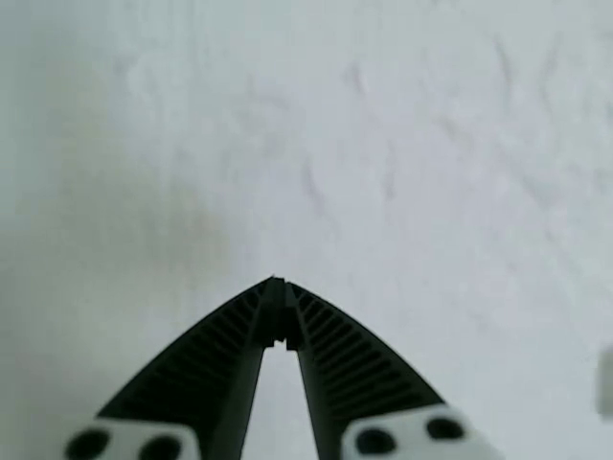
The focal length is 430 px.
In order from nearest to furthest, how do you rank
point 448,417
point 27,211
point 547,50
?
point 448,417, point 547,50, point 27,211

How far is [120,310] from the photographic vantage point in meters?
0.185

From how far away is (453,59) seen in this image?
0.528ft

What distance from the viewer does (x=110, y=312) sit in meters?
0.186

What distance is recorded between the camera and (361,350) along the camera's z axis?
100mm

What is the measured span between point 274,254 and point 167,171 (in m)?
0.056

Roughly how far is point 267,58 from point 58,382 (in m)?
0.165

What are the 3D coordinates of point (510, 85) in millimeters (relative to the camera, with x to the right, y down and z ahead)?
(75, -53, 159)

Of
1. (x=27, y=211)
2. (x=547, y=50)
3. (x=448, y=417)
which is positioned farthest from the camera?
(x=27, y=211)

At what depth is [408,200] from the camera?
0.547ft

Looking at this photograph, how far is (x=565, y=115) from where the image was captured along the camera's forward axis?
6.21 inches

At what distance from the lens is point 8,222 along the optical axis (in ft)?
0.617

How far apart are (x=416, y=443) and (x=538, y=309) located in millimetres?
115

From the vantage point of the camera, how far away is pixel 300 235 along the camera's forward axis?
0.567 ft

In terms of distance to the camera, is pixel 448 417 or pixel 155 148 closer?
pixel 448 417

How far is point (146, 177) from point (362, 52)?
100 mm

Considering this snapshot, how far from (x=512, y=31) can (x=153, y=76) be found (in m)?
0.138

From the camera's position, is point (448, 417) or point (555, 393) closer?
point (448, 417)

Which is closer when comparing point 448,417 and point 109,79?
point 448,417

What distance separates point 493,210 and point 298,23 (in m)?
0.103

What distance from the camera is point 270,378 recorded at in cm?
17.9

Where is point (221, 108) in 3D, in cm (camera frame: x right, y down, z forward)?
(-3.4, -4.8, 17.2)

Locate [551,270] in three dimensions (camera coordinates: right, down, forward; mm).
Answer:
(92, 15, 163)
